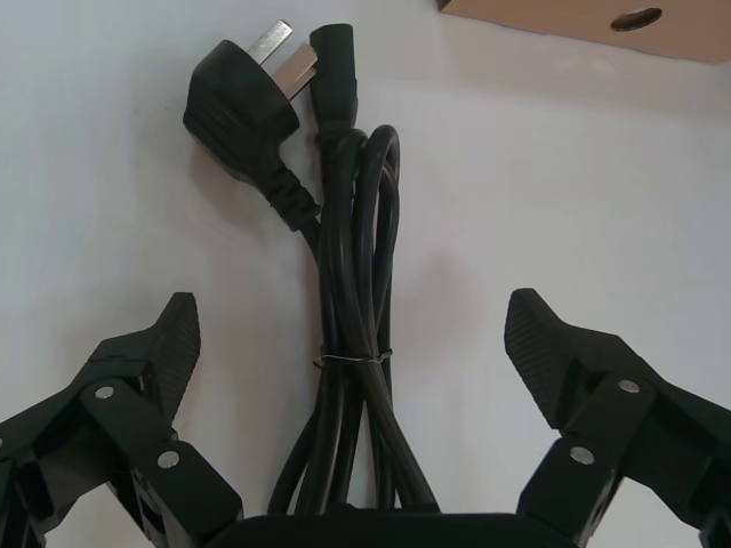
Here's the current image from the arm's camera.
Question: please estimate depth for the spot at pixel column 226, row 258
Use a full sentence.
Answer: Along the camera's viewing axis, the spot at pixel column 226, row 258 is 6.7 inches out.

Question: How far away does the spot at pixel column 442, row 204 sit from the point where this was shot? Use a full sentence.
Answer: The spot at pixel column 442, row 204 appears at a camera distance of 8.4 inches.

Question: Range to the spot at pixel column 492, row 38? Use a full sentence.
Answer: The spot at pixel column 492, row 38 lies at roughly 9.3 inches from the camera.

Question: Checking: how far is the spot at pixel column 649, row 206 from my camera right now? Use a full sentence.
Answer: Seen from the camera, the spot at pixel column 649, row 206 lies at a depth of 10.9 inches.

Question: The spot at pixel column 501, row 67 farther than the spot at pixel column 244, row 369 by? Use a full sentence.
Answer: The offset in depth of the spot at pixel column 501, row 67 relative to the spot at pixel column 244, row 369 is 2.6 inches.

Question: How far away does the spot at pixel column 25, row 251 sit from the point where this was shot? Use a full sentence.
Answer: The camera sees the spot at pixel column 25, row 251 at a depth of 5.6 inches.

